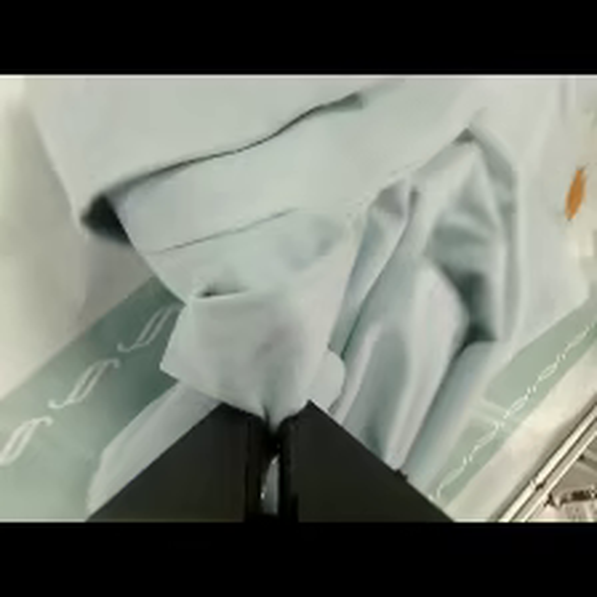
Camera distance of pixel 35,201 in m?
0.229 m
Estimate the distance between the camera and pixel 113,171. Use m.
0.227 m
Say whether pixel 171,310 is located less than 0.4 m from the camera that shot this.
yep
How much farther into the scene does pixel 515,219 lie than pixel 22,409 in m?
0.111 m
Distance between pixel 35,201 and pixel 171,310 please
Use m.
0.074 m
